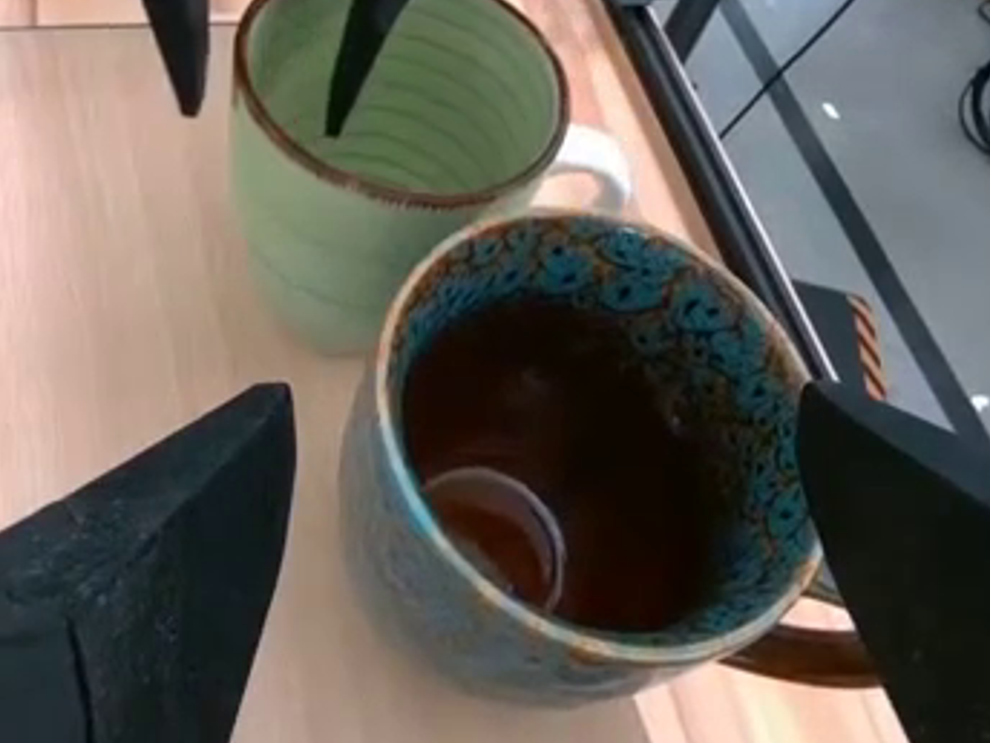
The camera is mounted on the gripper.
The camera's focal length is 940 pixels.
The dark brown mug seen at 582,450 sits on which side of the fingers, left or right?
right
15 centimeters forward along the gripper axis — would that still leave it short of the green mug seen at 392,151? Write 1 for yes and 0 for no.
1
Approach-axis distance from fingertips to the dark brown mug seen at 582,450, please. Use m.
0.133
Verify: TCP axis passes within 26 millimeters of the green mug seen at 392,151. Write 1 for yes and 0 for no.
0
